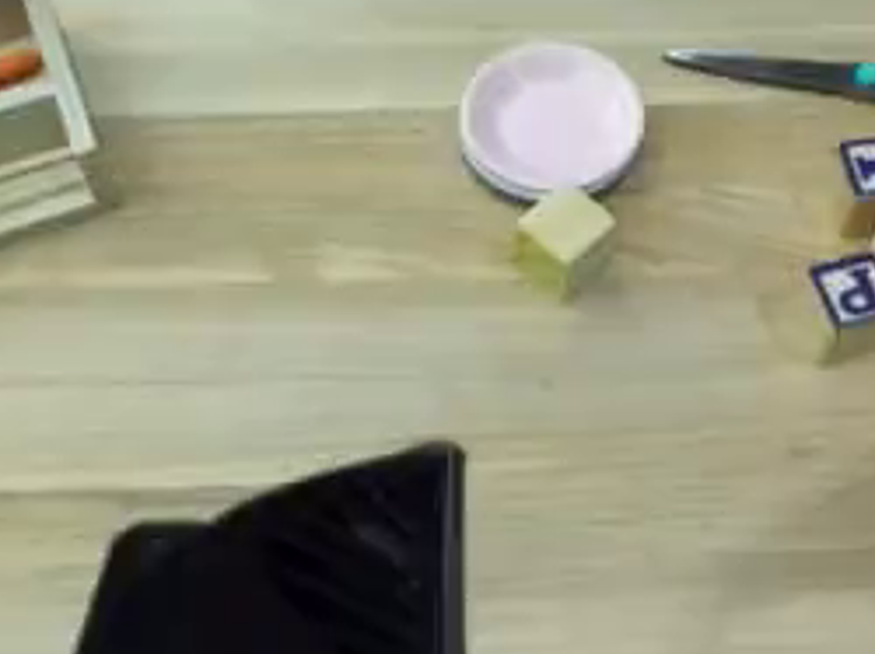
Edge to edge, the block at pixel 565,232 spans 3.6 centimeters.
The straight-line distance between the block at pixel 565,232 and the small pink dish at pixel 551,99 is 9.3 centimeters.
